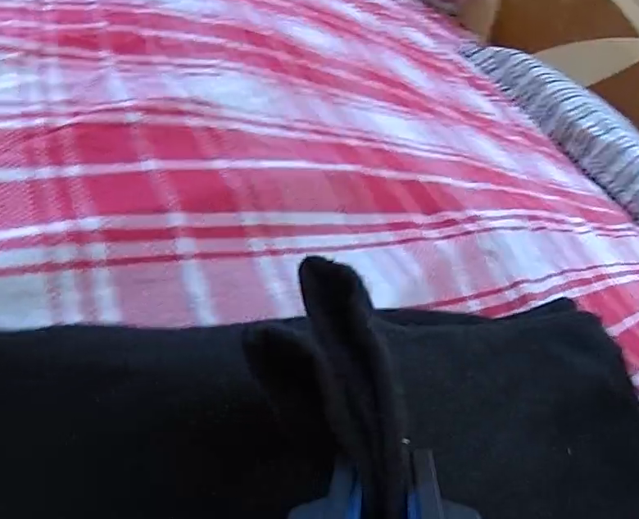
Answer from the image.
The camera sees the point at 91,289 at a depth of 6.9 inches.
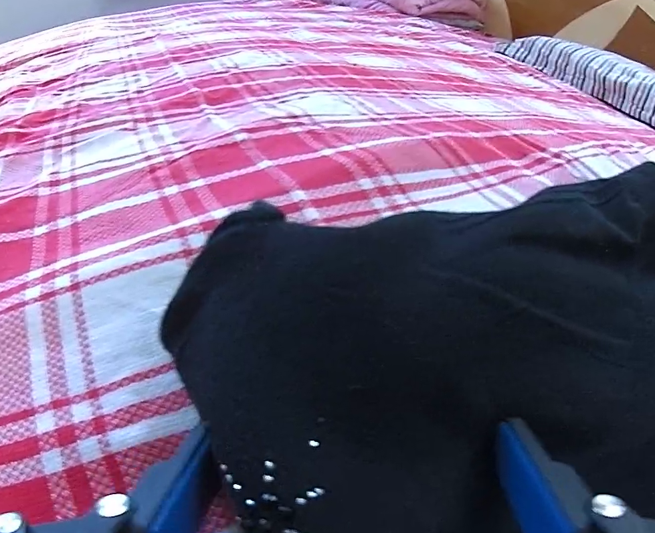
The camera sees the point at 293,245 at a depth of 4.7 inches.
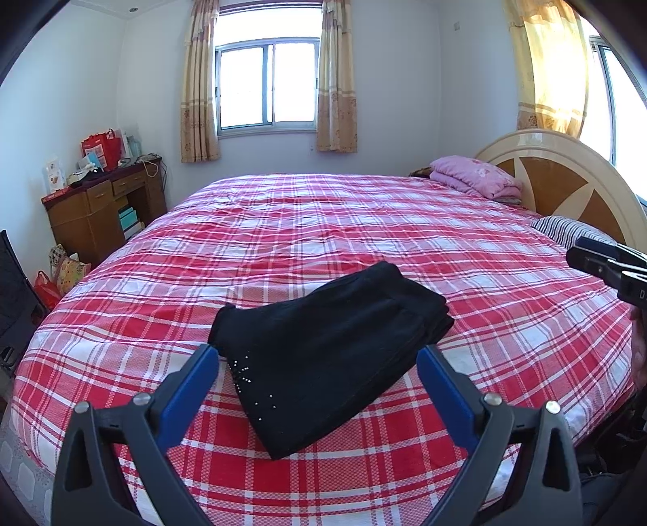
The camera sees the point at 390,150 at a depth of 82.9 inches.
